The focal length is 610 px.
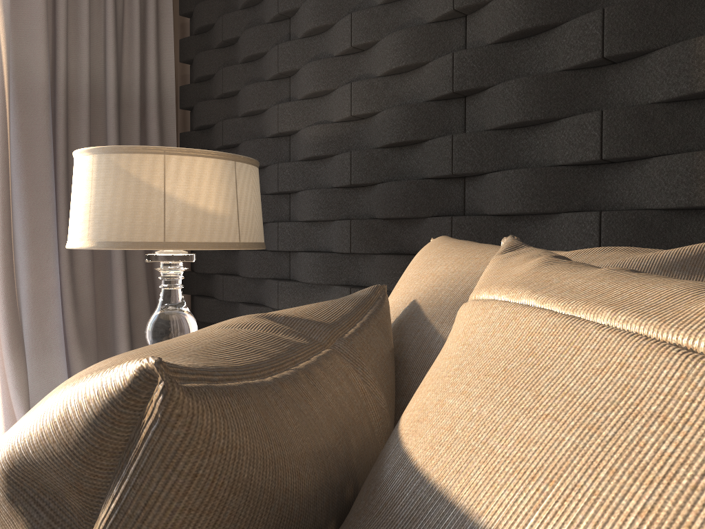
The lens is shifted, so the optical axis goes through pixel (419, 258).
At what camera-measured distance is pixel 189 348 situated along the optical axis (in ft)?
1.14

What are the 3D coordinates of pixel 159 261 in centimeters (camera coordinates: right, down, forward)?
(-63, 1, 148)

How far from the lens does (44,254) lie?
224 cm

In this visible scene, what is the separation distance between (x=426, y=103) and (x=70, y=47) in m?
1.67

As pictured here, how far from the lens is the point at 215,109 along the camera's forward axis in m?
2.41

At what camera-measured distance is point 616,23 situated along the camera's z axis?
1.17m

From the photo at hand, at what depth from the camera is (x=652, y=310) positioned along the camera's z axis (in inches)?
11.4

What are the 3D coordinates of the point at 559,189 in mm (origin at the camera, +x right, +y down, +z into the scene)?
(298, -146, 1284)

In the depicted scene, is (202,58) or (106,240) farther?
(202,58)

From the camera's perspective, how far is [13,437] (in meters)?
0.26

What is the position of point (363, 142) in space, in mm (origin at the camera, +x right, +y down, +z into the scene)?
(-165, -342, 1792)

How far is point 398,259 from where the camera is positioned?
1.62 metres

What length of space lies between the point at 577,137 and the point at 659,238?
27cm

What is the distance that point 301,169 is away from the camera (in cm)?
199

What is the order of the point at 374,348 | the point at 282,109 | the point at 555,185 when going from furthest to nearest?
1. the point at 282,109
2. the point at 555,185
3. the point at 374,348

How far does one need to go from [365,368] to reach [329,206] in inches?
53.5

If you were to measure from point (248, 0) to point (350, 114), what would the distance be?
30.5 inches

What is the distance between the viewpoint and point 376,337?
61 centimetres

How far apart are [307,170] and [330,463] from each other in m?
1.71

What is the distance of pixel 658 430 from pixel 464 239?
4.09 feet

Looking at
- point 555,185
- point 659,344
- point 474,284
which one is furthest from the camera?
point 555,185

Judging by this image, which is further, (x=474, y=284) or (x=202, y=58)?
(x=202, y=58)

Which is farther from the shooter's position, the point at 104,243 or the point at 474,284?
the point at 104,243
